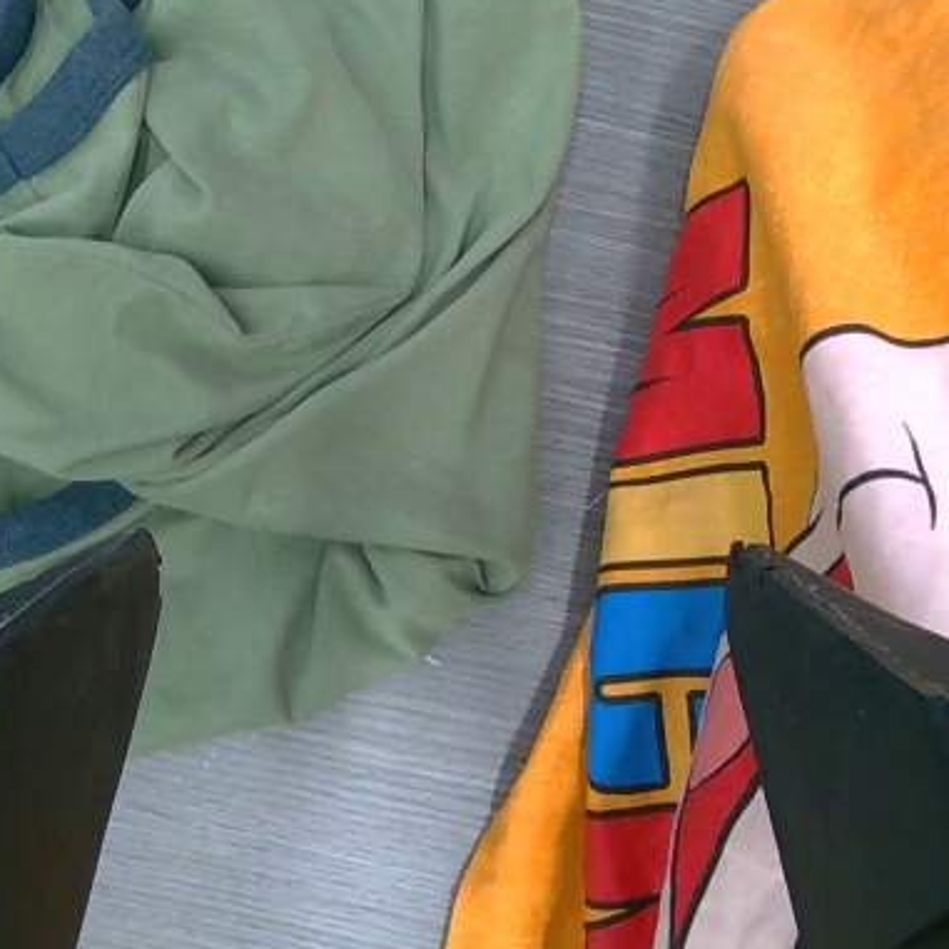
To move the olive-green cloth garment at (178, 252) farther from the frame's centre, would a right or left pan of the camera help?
right
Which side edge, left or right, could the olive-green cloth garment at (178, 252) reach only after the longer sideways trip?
right
